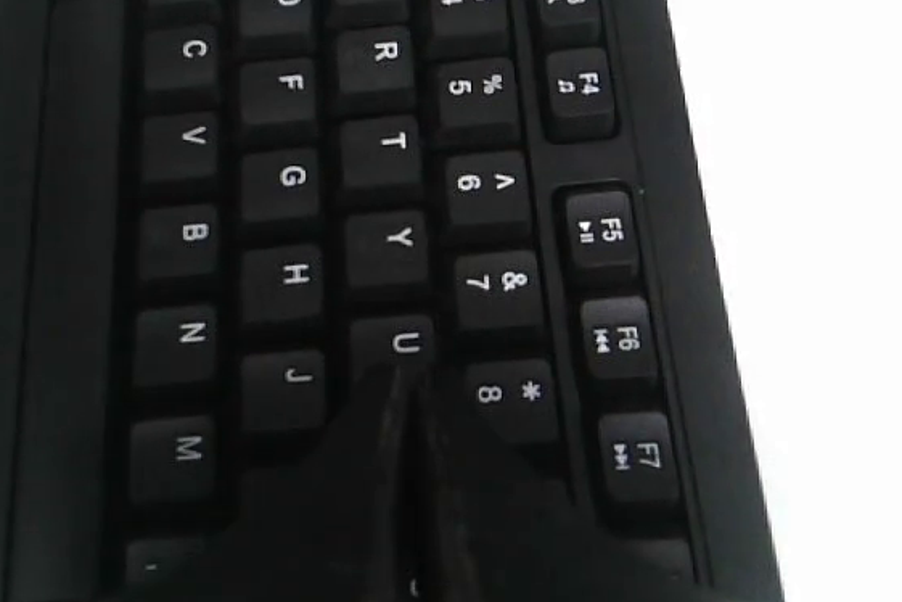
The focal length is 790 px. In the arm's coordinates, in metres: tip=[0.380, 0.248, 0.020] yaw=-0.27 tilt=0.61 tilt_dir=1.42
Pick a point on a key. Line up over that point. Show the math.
Key: pixel (486, 185)
Spot straight below the gripper: (413, 461)
Gap right in the image ≈ 0.013 m
Gap up in the image ≈ 0.047 m
Image right, in the arm's axes = (cos(yaw), sin(yaw)) = (cos(-0.27), sin(-0.27)) = (0.964, -0.267)
Image up, in the arm's axes = (-sin(yaw), cos(yaw)) = (0.267, 0.964)
Move = gap right · image right + gap up · image up = 0.013 · (0.964, -0.267) + 0.047 · (0.267, 0.964) = (0.025, 0.042) m
Goal = tip + move = (0.380, 0.248) + (0.025, 0.042) = (0.405, 0.290) m
Distance to move = √(0.025² + 0.042²) = 0.049 m
Lined up to begin with (within 0.02 m)? 0.049 ≥ 0.02, so no
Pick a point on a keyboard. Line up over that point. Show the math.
Keyboard: pixel (299, 137)
Spot straight below the gripper: (413, 461)
Gap right in the image ≈ -0.021 m
Gap up in the image ≈ 0.058 m
Image right, in the arm's axes = (cos(yaw), sin(yaw)) = (cos(-0.27), sin(-0.27)) = (0.964, -0.267)
Image up, in the arm's axes = (-sin(yaw), cos(yaw)) = (0.267, 0.964)
Move = gap right · image right + gap up · image up = -0.021 · (0.964, -0.267) + 0.058 · (0.267, 0.964) = (-0.005, 0.062) m
Goal = tip + move = (0.380, 0.248) + (-0.005, 0.062) = (0.375, 0.310) m
Distance to move = √((-0.005)² + 0.062²) = 0.062 m
Lined up to begin with (within 0.02 m)? 0.062 ≥ 0.02, so no
